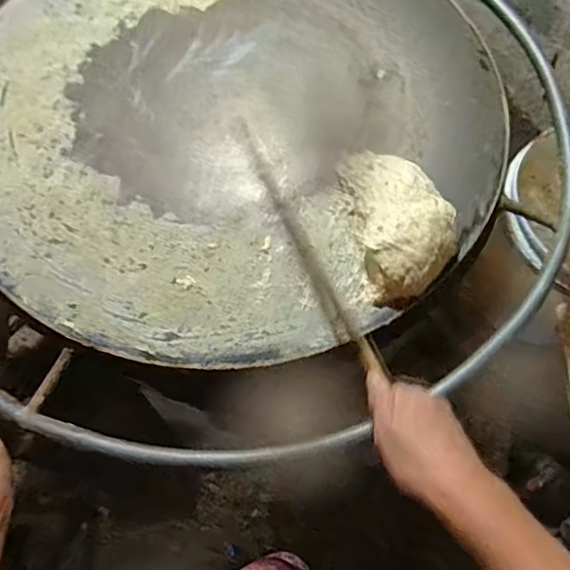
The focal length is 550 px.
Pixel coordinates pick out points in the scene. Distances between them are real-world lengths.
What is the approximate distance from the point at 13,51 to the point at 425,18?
20.05 inches

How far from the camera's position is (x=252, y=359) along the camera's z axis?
1.745ft

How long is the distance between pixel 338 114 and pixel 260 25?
165 mm

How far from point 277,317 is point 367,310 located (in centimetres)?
9.0

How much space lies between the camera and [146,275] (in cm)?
57.1

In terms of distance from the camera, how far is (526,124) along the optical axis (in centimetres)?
104.2

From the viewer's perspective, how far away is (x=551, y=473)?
41.98 inches

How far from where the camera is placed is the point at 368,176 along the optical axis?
0.567 meters

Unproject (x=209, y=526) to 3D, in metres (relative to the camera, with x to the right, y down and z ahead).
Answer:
(-0.169, 0.563, 1.261)

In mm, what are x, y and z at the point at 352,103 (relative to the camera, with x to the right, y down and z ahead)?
(83, -213, 650)

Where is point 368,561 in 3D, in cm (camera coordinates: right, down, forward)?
(19.0, 62.1, 118.2)

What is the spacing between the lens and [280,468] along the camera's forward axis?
4.176ft

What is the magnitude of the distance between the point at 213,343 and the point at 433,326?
0.728m

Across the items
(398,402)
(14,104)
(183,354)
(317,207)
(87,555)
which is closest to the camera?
(398,402)

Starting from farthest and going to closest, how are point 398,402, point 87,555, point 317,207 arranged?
point 87,555, point 317,207, point 398,402

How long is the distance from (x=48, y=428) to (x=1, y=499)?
0.243 feet

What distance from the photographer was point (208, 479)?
1.288 m

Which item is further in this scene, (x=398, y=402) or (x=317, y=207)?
(x=317, y=207)

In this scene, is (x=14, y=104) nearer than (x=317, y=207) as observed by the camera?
No

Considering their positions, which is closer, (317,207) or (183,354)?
(183,354)

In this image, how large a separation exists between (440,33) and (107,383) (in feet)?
3.254

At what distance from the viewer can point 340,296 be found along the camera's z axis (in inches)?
21.52

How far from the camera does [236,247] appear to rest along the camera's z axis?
57.6 centimetres
